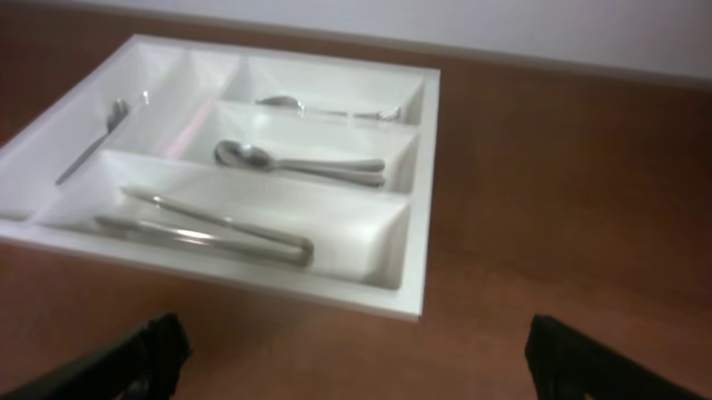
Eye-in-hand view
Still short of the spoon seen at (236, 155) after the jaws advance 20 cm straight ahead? Yes.
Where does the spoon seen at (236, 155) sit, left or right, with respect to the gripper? Left.
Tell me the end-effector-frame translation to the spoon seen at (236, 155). Left by 13.2 cm, down by 5.1 cm, forward by 31.3 cm.
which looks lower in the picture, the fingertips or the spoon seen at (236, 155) The fingertips.
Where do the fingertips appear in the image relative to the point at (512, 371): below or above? Above.
